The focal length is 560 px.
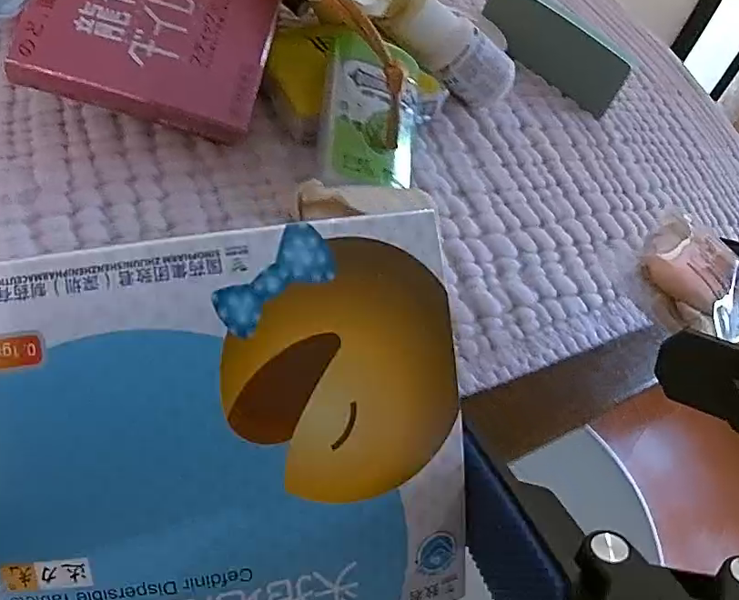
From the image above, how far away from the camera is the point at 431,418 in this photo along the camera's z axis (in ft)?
0.311

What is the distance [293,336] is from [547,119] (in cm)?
22.7

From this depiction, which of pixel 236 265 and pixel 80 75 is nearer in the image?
pixel 236 265

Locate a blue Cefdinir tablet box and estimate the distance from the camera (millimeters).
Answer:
(200, 431), 78 millimeters

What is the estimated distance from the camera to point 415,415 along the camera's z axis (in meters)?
0.093

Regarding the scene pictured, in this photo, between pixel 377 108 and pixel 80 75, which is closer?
pixel 80 75

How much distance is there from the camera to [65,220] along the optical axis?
15.2cm

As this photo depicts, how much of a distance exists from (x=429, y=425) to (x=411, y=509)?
15 millimetres

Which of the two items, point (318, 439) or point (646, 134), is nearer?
point (318, 439)

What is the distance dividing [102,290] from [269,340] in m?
0.026

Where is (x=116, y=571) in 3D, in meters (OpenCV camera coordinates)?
(-0.036, 0.042, 0.072)

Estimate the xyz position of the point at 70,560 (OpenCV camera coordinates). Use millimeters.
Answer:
(-43, 40, 69)

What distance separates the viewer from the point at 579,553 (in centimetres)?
7.7

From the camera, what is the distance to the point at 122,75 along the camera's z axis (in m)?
0.152

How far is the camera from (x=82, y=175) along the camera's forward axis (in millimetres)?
162

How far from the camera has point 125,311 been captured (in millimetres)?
74

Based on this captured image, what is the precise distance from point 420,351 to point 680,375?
7.4 centimetres

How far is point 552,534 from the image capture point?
82 millimetres
